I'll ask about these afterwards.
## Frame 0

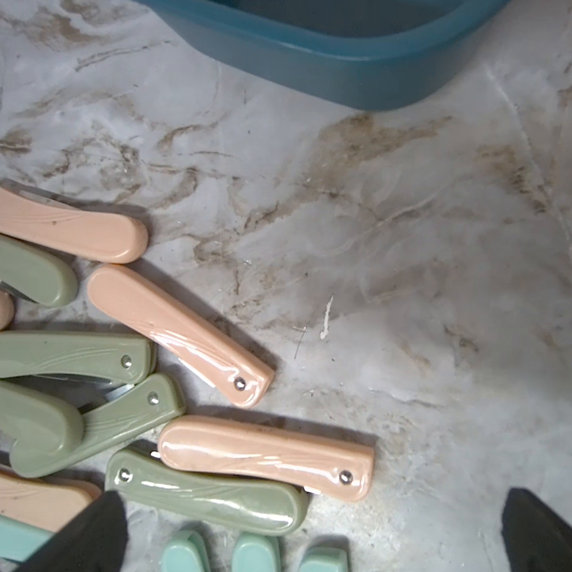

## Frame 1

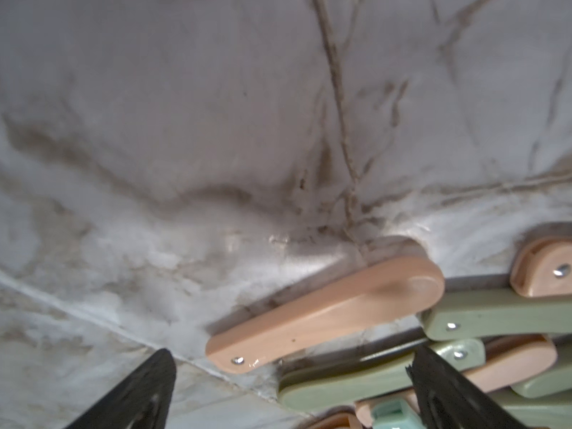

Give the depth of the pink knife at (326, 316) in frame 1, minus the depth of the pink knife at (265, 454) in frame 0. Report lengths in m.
-0.077
